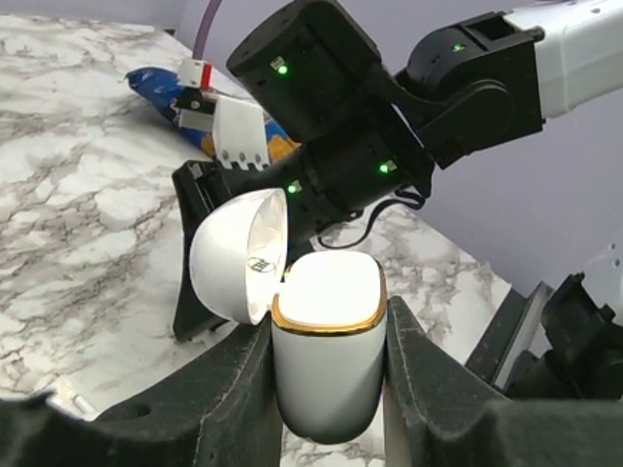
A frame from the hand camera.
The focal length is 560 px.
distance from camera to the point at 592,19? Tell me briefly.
The camera is 29.1 cm from the point at 592,19.

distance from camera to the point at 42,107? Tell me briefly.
The camera is 59.7 cm from the point at 42,107.

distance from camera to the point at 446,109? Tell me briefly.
The camera is 29.2 cm from the point at 446,109.

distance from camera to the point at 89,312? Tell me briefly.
The camera is 40.8 cm from the point at 89,312.

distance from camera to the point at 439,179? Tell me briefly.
The camera is 82.0 cm from the point at 439,179.

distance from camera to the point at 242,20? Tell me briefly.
The camera is 92.9 cm from the point at 242,20.

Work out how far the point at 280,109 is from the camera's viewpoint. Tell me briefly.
Estimated at 31.1 cm.

